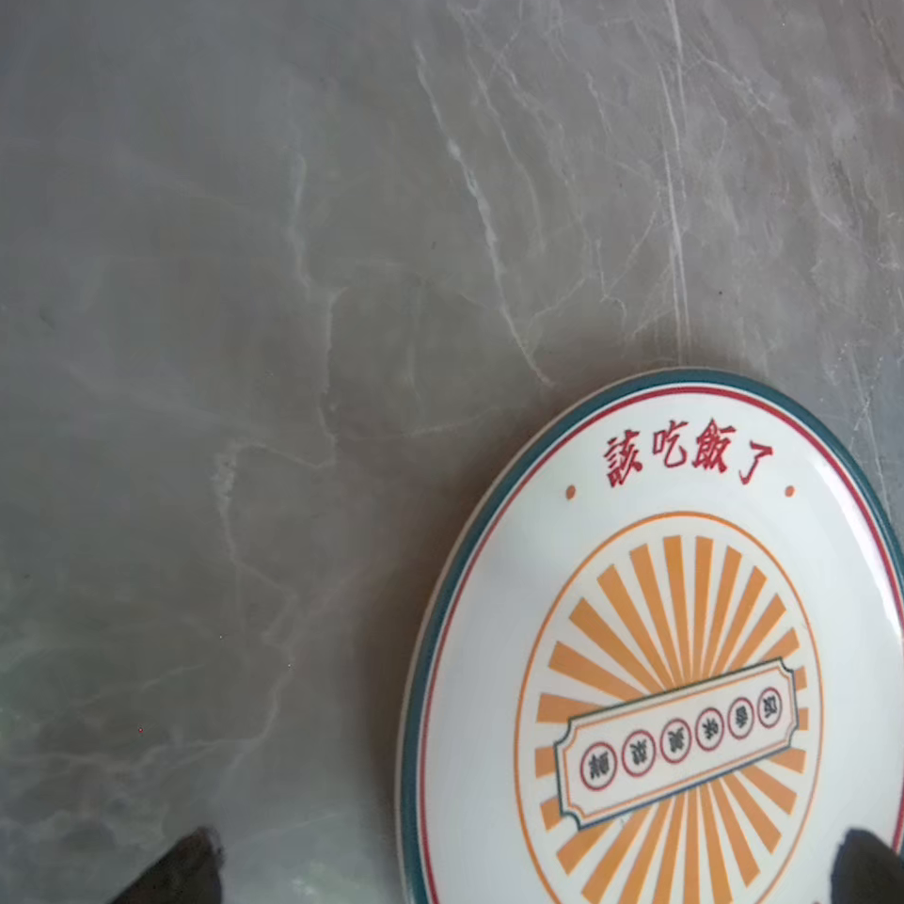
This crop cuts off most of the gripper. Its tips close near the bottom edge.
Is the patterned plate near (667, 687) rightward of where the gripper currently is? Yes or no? yes
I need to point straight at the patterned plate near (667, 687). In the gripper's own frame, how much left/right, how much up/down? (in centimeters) Right by 4 cm; down by 3 cm.
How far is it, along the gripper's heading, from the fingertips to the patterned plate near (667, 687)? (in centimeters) 7 cm.
